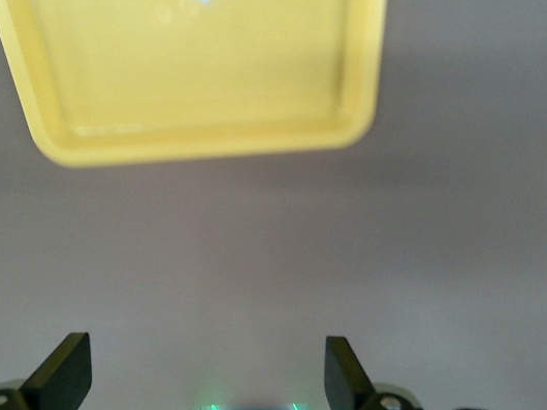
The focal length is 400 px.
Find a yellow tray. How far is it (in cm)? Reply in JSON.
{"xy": [184, 51], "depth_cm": 37.8}
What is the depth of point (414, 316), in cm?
56.3
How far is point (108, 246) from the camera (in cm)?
47.6
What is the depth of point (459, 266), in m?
0.525
